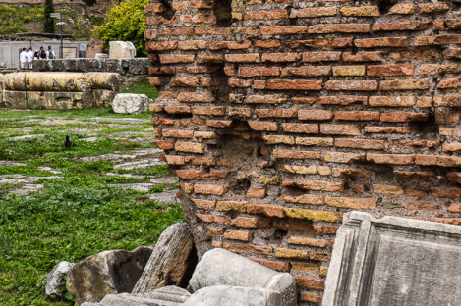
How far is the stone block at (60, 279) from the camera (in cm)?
560.5
